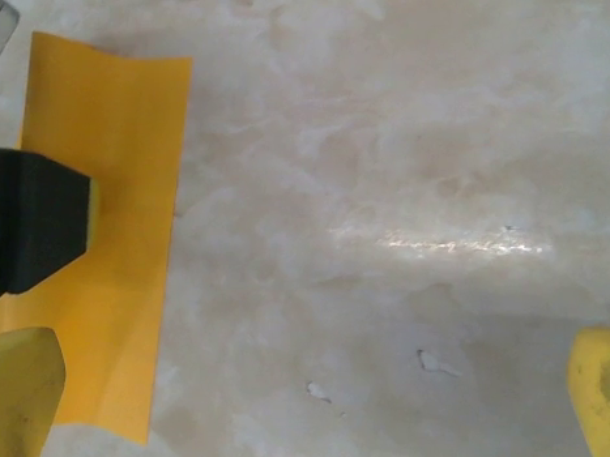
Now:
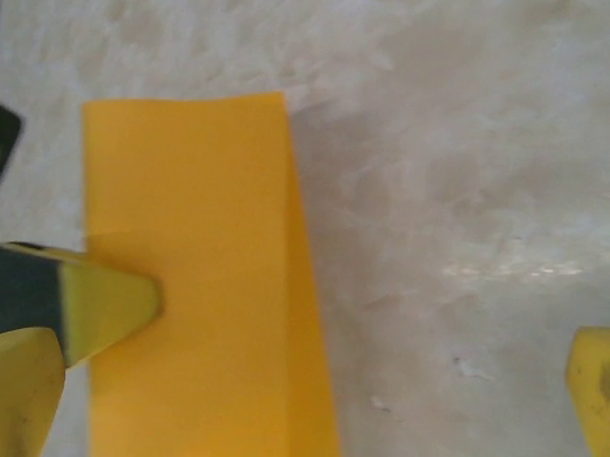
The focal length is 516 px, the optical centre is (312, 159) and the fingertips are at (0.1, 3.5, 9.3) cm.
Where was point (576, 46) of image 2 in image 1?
[604, 31]
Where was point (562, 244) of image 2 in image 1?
[558, 240]
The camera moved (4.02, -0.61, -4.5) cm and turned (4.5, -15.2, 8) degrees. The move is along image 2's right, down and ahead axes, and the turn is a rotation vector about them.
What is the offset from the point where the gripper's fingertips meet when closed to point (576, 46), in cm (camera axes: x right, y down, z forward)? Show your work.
Same point in image 1: (604, 31)
Lens distortion: small
Corrected for the turn = (604, 31) rotated by (-4.5, 15.2, -8) degrees = (788, -6)
Disparity in x = 788 - 576 = 212 px
Pixels from centre = 788 - 312 = 476 px
Depth = (focal length · move right - pixels from centre · move ahead) / disparity = (516 · 4.02 - 476 · (-4.5)) / 212 = (2074.32 - (-2142)) / 212 = 4216.32 / 212 = 19.9 cm
Right of the camera = (x - centre x) · depth / focal length = (576 - 312) · 19.9 / 516 = 10.2 cm
Down from the camera = (y - centre y) · depth / focal length = (46 - 159) · 19.9 / 516 = -4.4 cm
From the fingertips = (right, down, depth) - fingertips = (10.2, -4.4, 19.9) - (0.1, 3.5, 9.3) = (10.1, -7.9, 10.6) cm
Between the fingers? no
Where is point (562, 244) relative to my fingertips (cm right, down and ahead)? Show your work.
Same point in image 1: (558, 240)
Lens distortion: small
Corrected for the turn = (558, 240) rotated by (-4.5, 15.2, -8) degrees = (776, 249)
Disparity in x = 776 - 562 = 214 px
Pixels from centre = 776 - 312 = 464 px
Depth = (focal length · move right - pixels from centre · move ahead) / disparity = (516 · 4.02 - 464 · (-4.5)) / 214 = (2074.32 - (-2088)) / 214 = 4162.32 / 214 = 19.5 cm
Right of the camera = (x - centre x) · depth / focal length = (562 - 312) · 19.5 / 516 = 9.4 cm
Down from the camera = (y - centre y) · depth / focal length = (244 - 159) · 19.5 / 516 = 3.2 cm
From the fingertips = (right, down, depth) - fingertips = (9.4, 3.2, 19.5) - (0.1, 3.5, 9.3) = (9.3, -0.3, 10.2) cm
Between the fingers? no
